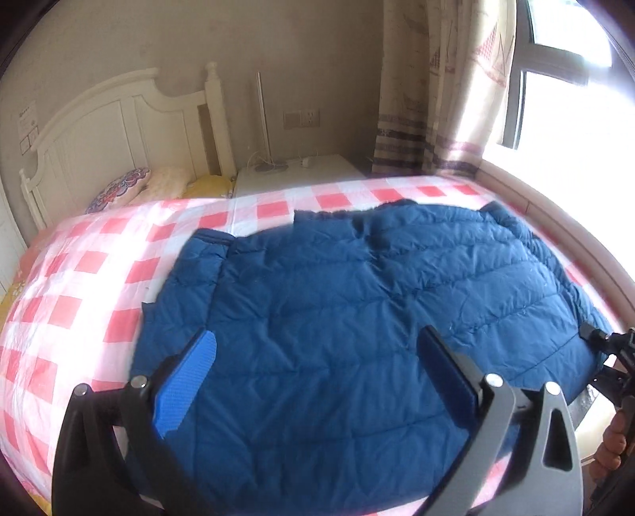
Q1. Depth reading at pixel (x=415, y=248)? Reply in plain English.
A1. Roughly 259 millimeters from the viewpoint.

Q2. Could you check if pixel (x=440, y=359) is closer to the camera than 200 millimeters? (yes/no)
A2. yes

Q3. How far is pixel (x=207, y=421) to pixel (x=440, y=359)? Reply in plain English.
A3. It's about 172 millimeters.

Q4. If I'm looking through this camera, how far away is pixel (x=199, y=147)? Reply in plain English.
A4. I'd say 963 millimeters.

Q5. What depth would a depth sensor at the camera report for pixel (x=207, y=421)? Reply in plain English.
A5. That's 148 millimeters.

